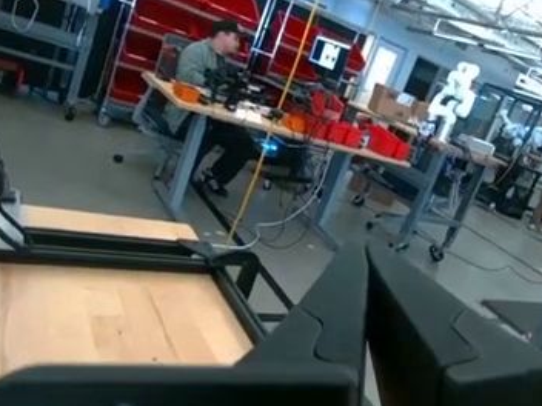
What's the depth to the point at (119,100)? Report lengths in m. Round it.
~4.3 m
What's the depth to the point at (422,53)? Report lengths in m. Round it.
~5.0 m
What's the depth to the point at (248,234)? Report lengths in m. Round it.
~3.2 m
